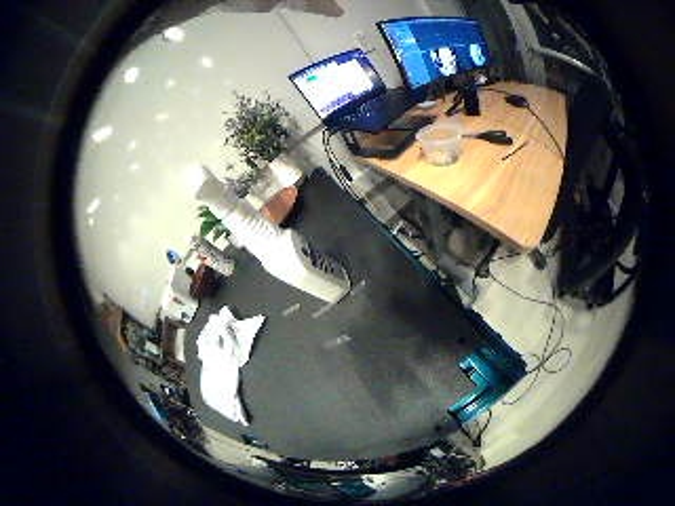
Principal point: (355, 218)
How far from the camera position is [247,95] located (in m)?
0.451

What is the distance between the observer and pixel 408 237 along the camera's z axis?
117.5cm

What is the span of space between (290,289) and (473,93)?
83.0 centimetres

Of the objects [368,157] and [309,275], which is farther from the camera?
[368,157]

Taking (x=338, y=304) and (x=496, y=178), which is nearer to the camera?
(x=338, y=304)

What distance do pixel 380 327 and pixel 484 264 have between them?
33.20 inches

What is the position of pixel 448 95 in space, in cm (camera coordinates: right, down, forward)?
(51.5, -69.7, 70.8)

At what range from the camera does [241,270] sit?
0.459 meters

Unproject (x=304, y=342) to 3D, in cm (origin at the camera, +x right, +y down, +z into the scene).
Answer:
(-10.0, 23.0, 22.6)

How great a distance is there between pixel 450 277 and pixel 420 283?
2.676 ft

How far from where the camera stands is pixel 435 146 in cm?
32.5

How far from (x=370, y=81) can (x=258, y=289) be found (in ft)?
2.782

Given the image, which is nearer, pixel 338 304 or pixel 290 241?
pixel 290 241

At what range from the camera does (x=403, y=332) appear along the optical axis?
0.186 m

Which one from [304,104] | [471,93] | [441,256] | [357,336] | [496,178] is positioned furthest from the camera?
[441,256]

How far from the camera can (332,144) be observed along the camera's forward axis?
73.3cm

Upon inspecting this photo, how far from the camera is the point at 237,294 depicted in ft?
1.275

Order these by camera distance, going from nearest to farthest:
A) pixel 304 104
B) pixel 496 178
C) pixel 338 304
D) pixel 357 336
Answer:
1. pixel 357 336
2. pixel 338 304
3. pixel 496 178
4. pixel 304 104

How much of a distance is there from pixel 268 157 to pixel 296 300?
504mm

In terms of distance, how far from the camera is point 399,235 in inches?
47.69

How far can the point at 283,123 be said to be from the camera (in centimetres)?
57.7

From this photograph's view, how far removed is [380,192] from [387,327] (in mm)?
881

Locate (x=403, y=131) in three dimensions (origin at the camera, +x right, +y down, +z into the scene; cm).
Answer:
(17.9, -34.0, 59.1)
